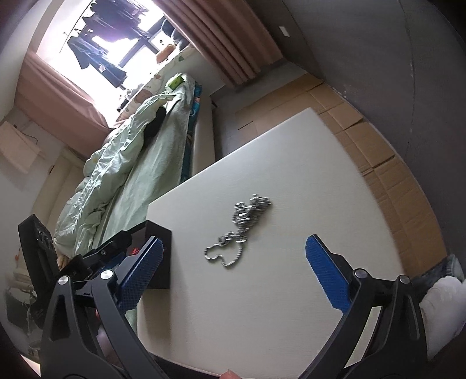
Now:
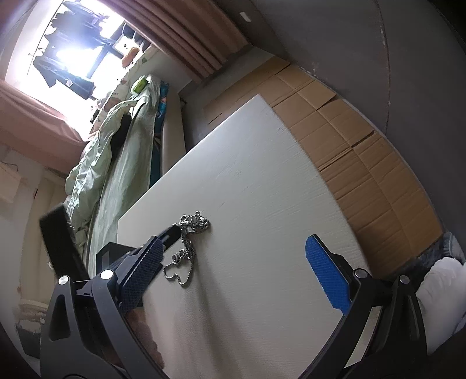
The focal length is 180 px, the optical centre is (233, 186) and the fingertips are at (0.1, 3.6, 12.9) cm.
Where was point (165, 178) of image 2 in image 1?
[208, 171]
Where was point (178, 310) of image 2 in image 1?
[216, 291]
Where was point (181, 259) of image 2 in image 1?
[228, 241]
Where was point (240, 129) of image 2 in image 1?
[290, 137]
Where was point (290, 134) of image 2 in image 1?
[341, 146]
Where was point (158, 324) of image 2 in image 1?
[189, 305]
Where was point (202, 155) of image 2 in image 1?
[249, 155]
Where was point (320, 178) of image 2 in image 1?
[367, 188]
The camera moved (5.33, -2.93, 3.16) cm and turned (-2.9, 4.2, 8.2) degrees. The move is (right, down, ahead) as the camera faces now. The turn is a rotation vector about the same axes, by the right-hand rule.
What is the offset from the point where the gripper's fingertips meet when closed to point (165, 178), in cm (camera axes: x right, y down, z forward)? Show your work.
Match in image 1: (208, 171)
Lens distortion: too large to triangulate
Estimated depth ≈ 31.1 cm
Right of the camera ≈ -12.3 cm
Down from the camera ≈ -1.5 cm
From the fingertips = (right, down, depth) - fingertips = (-12.3, -1.5, 31.1) - (0.1, 3.6, 12.9) = (-12.4, -5.1, 18.2) cm
Between the fingers? no
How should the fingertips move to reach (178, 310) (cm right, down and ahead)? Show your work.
Match in image 1: (216, 291)
Lens distortion: too large to triangulate
Estimated depth ≈ 18.6 cm
Right of the camera ≈ -7.3 cm
Down from the camera ≈ 16.3 cm
From the fingertips = (right, down, depth) - fingertips = (-7.3, 16.3, 18.6) - (0.1, 3.6, 12.9) = (-7.4, 12.7, 5.7) cm
Between the fingers? no
